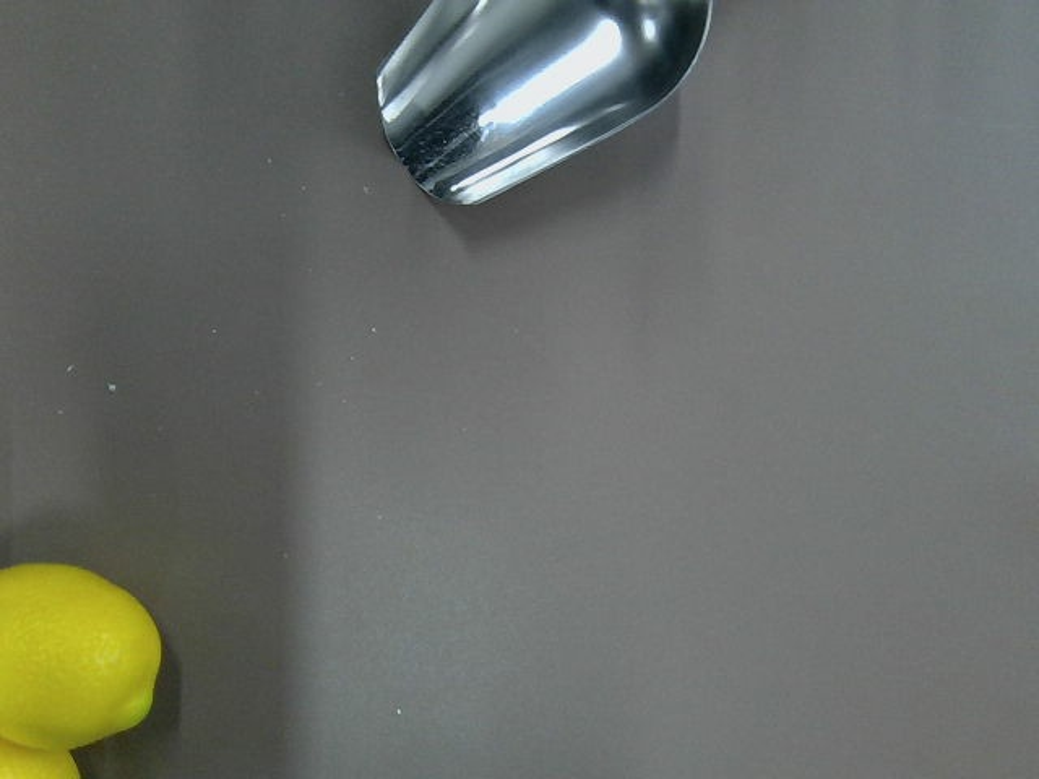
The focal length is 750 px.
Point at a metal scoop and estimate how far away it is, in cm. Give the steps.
Position in the image: (534, 90)
Opposite edges: (377, 102), (661, 102)
Size in the image = 661 - 377 = 284 px
Physical size: about 12.2 cm
Distance from the camera = focal length * physical size / size in the image = 750 * 12.2 / 284 = 32.2 cm
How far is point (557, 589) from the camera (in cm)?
36.2
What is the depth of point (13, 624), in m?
0.289
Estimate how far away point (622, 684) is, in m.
0.368
